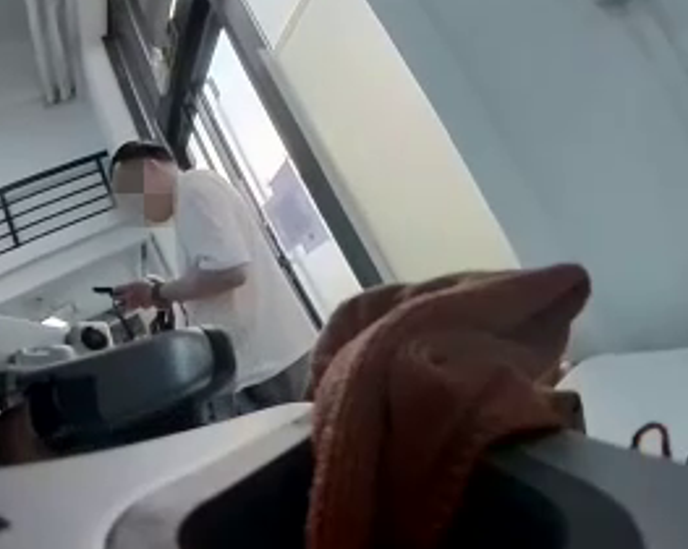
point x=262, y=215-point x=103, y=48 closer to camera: Point x=262, y=215
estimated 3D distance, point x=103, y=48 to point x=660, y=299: 4.77 metres
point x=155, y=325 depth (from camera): 3.33 metres
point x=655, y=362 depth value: 0.45 metres
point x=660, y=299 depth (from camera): 0.49 metres
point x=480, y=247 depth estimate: 1.12 metres
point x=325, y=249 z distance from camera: 1.75 metres
